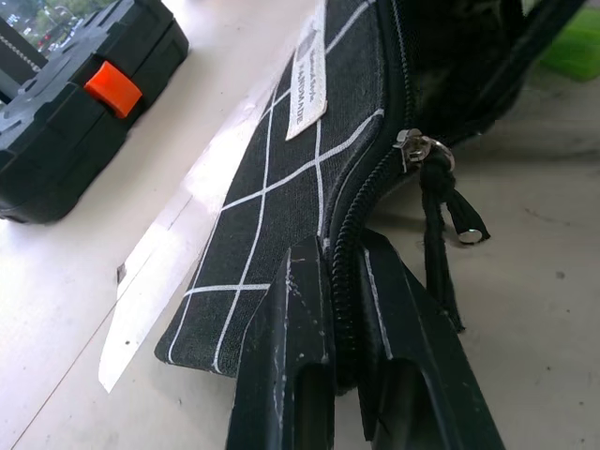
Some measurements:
Along the camera's viewing axis, the spot at [114, 16] is thirteen inches out.
Seen from the camera, the spot at [164, 225] lies at a depth of nine inches.
The spot at [147, 288] has a depth from the camera of eight inches.
The spot at [207, 173] appears at a camera distance of nine inches.
